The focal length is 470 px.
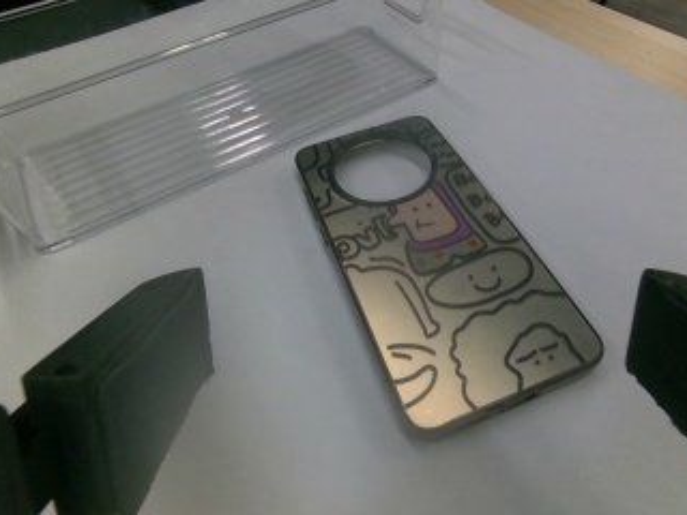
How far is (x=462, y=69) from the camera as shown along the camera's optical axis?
0.981 feet

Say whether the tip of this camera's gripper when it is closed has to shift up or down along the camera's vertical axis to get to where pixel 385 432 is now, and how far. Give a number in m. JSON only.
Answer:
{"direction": "down", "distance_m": 0.055}

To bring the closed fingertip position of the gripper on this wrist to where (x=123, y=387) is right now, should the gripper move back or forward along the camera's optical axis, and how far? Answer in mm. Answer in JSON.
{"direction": "back", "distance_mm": 45}

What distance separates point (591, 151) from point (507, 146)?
43 millimetres

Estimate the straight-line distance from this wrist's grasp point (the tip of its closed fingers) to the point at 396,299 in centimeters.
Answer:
7.5

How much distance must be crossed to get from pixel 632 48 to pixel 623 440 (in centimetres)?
29.9

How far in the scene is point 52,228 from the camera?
0.791 ft

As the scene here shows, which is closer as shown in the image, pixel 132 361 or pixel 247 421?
pixel 132 361

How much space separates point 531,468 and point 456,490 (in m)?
0.026

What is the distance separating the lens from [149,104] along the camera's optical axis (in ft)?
0.715

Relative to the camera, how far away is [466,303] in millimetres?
179

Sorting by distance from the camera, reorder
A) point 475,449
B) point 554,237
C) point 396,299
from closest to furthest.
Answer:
point 475,449 → point 396,299 → point 554,237

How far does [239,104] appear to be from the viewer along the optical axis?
0.254 m

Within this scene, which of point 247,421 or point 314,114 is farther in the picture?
point 314,114

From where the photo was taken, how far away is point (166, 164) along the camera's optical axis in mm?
266

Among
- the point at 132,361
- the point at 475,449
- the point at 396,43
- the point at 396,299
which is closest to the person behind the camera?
the point at 132,361

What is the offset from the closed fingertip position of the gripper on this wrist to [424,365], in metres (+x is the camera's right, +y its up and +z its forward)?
(0.013, -0.033, 0.055)

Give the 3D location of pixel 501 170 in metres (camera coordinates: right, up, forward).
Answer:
(0.082, 0.045, 0.238)

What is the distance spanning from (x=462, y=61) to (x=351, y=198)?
0.152m

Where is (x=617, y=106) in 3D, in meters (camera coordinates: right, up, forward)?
(0.159, 0.088, 0.259)

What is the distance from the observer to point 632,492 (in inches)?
5.56

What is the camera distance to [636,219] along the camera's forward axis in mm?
207

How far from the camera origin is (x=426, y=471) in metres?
0.154

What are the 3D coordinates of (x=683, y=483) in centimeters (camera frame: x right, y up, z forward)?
(10.8, -7.2, 14.1)

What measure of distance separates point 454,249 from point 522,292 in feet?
0.110

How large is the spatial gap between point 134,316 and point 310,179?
16.8 centimetres

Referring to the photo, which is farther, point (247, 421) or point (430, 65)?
point (430, 65)
